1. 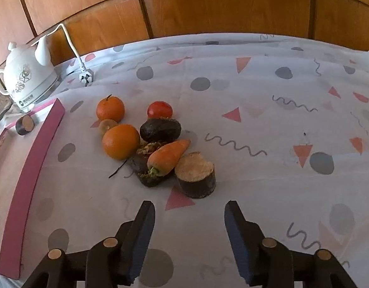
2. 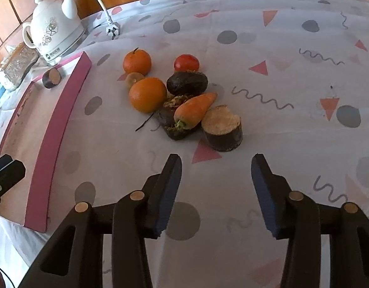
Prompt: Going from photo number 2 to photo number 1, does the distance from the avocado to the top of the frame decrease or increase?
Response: increase

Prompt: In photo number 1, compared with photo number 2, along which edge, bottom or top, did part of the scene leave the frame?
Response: bottom

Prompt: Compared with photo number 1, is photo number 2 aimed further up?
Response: no

